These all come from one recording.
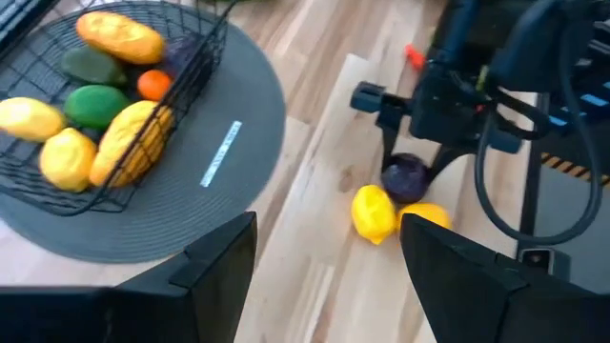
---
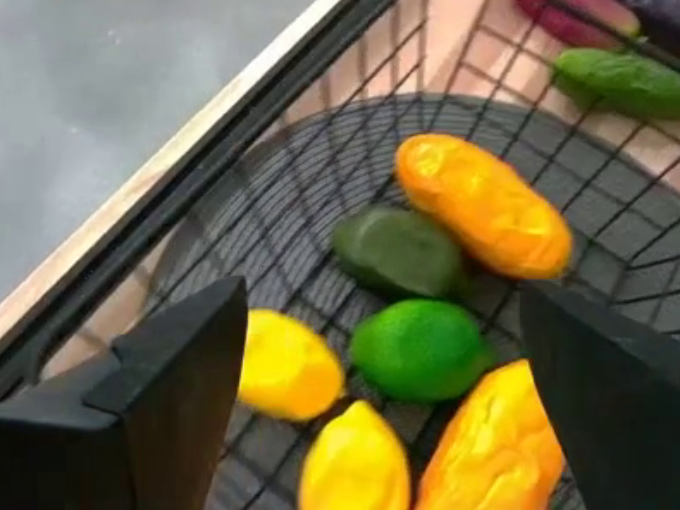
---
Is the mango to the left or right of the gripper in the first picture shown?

left

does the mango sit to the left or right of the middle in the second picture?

right

